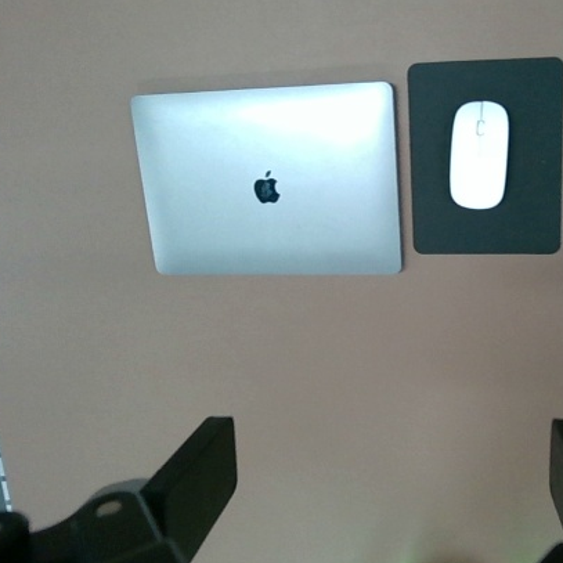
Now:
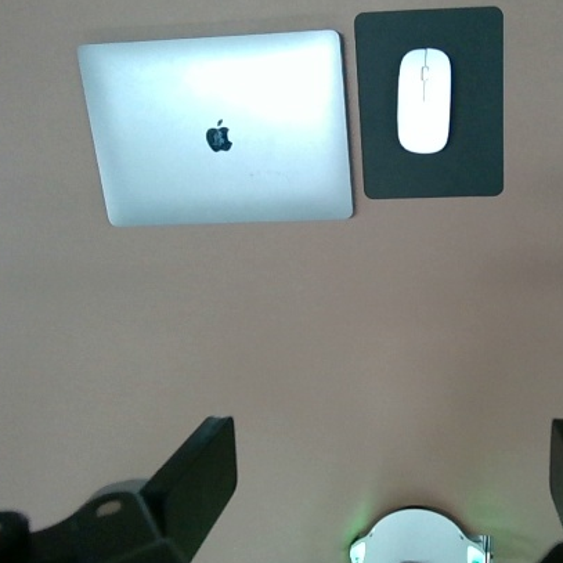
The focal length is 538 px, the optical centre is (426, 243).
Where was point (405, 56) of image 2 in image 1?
[460, 108]
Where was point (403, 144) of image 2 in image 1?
[455, 199]
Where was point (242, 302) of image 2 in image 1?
[286, 354]
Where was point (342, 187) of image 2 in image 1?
[391, 241]
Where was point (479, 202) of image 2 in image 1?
[534, 260]
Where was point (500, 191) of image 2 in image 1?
[556, 249]
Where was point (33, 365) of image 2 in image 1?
[80, 407]
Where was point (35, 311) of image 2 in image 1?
[83, 355]
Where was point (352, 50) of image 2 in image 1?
[404, 102]
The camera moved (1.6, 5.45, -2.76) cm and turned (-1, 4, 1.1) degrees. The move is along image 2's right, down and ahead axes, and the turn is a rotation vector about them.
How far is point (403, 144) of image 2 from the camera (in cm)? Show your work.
In image 1: (455, 199)
Lens distortion: small
Without the rotation = (455, 199) rotated by (1, -4, -1.1) degrees = (416, 189)
Parallax in y = 189 - 144 = 45 px
Pixels from centre = 189 - 243 = -54 px
Depth = (focal length * move down - pixels from centre * move ahead) / parallax = (538 * 5.45 - (-54) * (-2.76)) / 45 = (2932.1 - 149.04) / 45 = 2783.06 / 45 = 61.8 cm
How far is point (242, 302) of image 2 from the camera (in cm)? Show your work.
In image 1: (286, 354)
Lens distortion: small
Without the rotation = (286, 354) rotated by (1, -4, -1.1) degrees = (248, 350)
Parallax in y = 350 - 302 = 48 px
Pixels from centre = 350 - 243 = 107 px
Depth = (focal length * move down - pixels from centre * move ahead) / parallax = (538 * 5.45 - 107 * (-2.76)) / 48 = (2932.1 - (-295.32)) / 48 = 3227.42 / 48 = 67.2 cm
